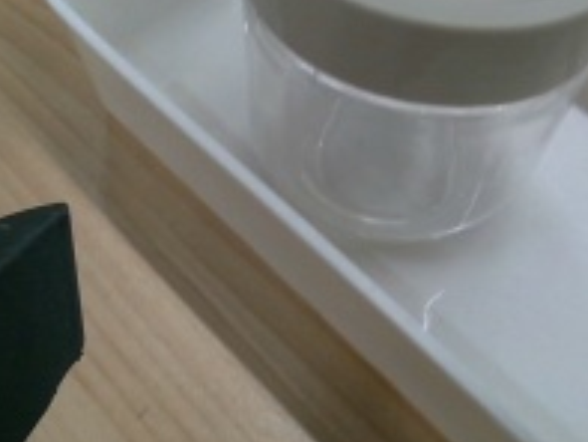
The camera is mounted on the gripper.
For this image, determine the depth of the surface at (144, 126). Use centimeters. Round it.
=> That's 17 cm.
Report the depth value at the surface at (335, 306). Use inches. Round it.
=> The surface at (335, 306) sits about 6 in away.
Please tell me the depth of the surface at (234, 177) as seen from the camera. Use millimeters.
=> It's roughly 138 mm from the lens.
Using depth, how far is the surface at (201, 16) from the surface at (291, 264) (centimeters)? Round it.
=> approx 12 cm
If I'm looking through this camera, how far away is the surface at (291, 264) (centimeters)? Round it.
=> The surface at (291, 264) sits about 15 cm away.
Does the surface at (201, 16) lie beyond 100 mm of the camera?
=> Yes.
